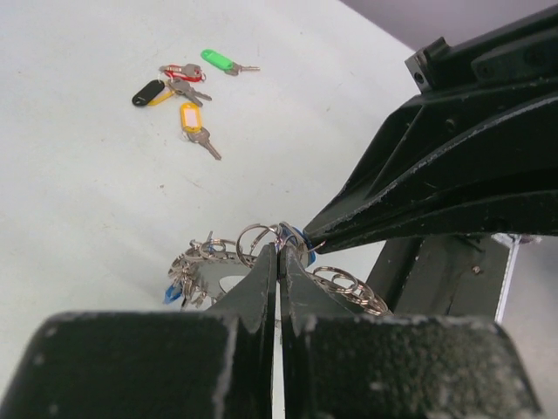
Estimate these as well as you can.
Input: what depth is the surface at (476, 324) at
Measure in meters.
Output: 0.035 m.
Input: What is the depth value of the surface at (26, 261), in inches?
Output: 12.0 in.
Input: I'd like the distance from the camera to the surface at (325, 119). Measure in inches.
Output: 19.4 in.
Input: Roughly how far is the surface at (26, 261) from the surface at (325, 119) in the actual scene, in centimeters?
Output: 39.2 cm.
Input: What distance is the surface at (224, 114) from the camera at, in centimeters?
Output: 44.3 cm.
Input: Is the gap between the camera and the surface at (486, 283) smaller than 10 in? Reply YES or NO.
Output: NO.
